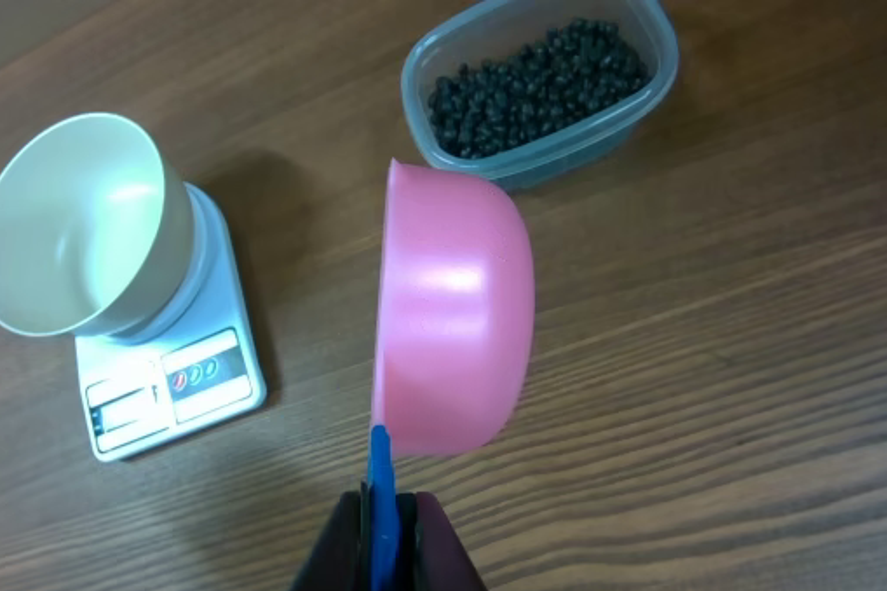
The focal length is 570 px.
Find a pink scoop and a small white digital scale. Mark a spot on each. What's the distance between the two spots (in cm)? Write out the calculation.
Pink scoop: pixel (455, 321), depth ~ 10.6 cm
Small white digital scale: pixel (169, 375), depth ~ 43.0 cm
Difference across the image ~ 18.6 cm
Depth difference = 43.0 - 10.6 = 32.4 cm
Total distance = sqrt(difference across the image**2 + depth difference**2) = sqrt(18.6**2 + 32.4**2) = 37.4 cm
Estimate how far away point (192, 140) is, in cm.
51.2
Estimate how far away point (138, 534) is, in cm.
42.9
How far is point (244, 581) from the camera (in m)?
0.396
